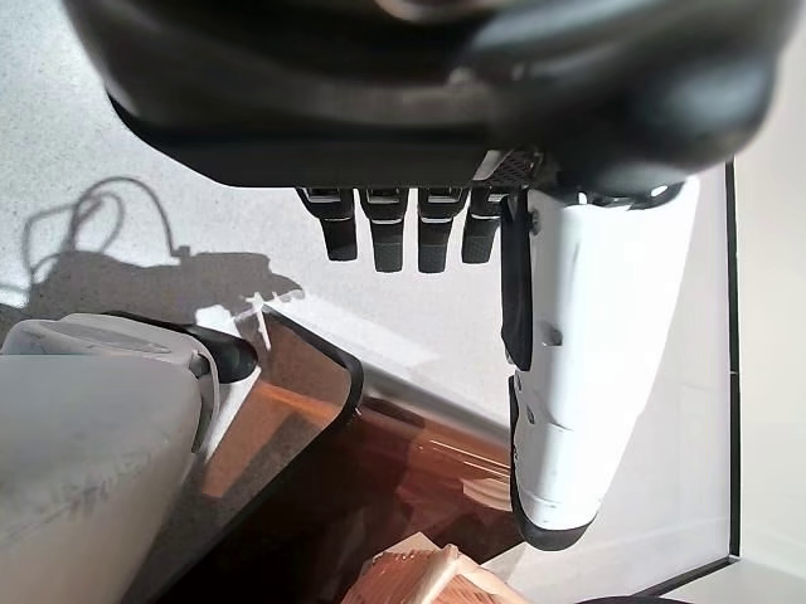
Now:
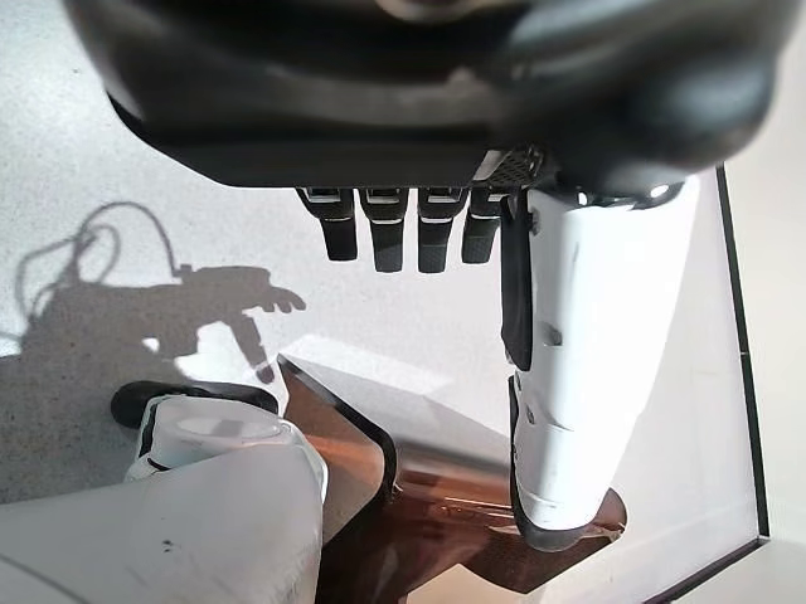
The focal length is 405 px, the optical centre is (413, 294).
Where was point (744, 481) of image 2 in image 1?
[721, 498]
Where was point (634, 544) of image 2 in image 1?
[601, 544]
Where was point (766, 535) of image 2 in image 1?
[736, 555]
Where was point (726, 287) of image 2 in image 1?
[722, 304]
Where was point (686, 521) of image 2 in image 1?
[659, 530]
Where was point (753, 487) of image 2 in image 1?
[729, 505]
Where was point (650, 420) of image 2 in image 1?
[633, 426]
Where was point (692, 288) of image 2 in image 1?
[688, 301]
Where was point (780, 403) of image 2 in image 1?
[764, 424]
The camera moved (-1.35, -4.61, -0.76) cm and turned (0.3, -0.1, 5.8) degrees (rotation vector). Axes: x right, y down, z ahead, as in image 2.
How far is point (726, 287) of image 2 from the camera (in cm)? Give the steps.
In image 1: (722, 304)
Lens distortion: small
With the camera's turn undone = (722, 304) rotated by (-0.3, 0.1, -5.8) degrees = (723, 275)
Disparity in y = 275 - 287 = -12 px
Pixels from centre = 275 - 294 = -19 px
Depth = (focal length * move down - pixels from centre * move ahead) / disparity = (405 * (-4.61) - (-19) * (-0.76)) / (-12) = (-1867.05 - 14.44) / (-12) = -1881.49 / (-12) = 156.8 cm
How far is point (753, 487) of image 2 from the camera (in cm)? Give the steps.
In image 1: (729, 505)
Lens distortion: small
With the camera's turn undone = (729, 505) rotated by (-0.3, 0.1, -5.8) degrees = (751, 475)
Disparity in y = 475 - 487 = -12 px
Pixels from centre = 475 - 294 = 181 px
Depth = (focal length * move down - pixels from centre * move ahead) / disparity = (405 * (-4.61) - 181 * (-0.76)) / (-12) = (-1867.05 - (-137.56)) / (-12) = -1729.49 / (-12) = 144.1 cm
